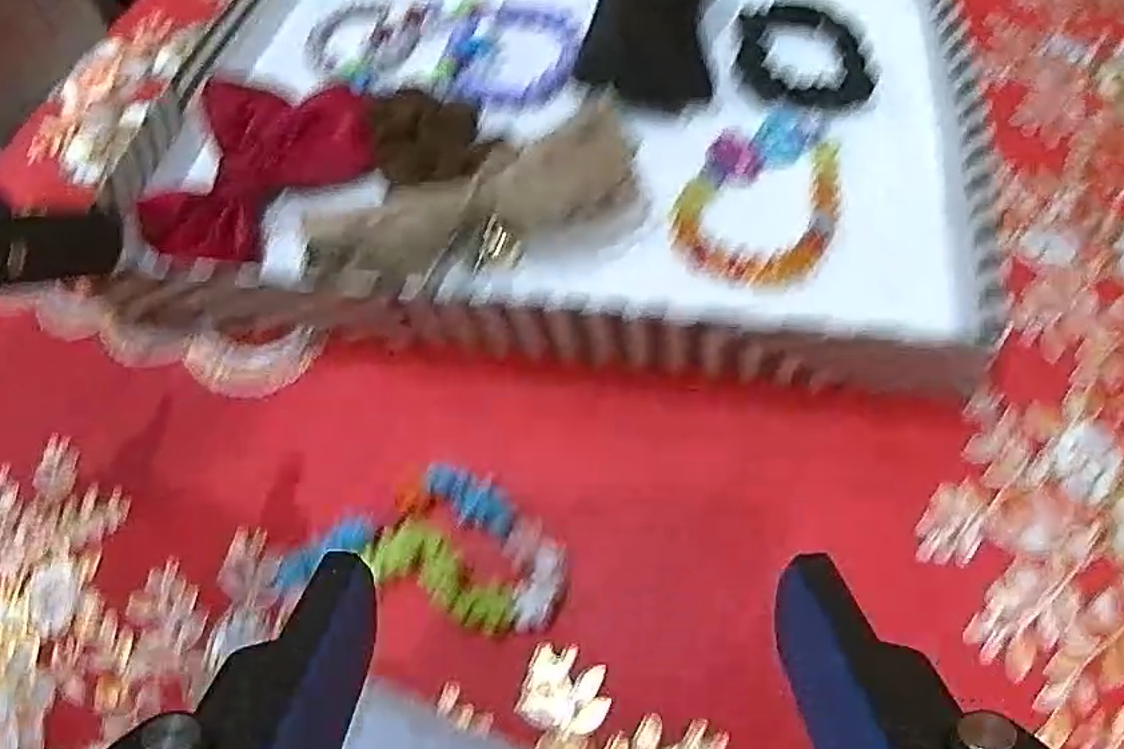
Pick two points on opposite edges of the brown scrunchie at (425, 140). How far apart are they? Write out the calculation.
Physical span ≈ 4.0 cm
Edges: (373, 145), (477, 126)
Apparent span = √((477 − 373)² + (145 − 126)²) = 106 px
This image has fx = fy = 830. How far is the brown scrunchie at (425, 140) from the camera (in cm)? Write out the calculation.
Distance from the camera = focal length × physical span / apparent span = 830 × 4.0 / 106 = 31.3 cm
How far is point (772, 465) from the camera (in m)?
0.235
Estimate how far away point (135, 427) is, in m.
0.272
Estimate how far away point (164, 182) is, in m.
0.323
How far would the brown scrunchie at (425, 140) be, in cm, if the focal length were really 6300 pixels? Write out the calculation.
Distance from the camera = focal length × physical span / apparent span = 6300 × 4.0 / 106 = 237.7 cm
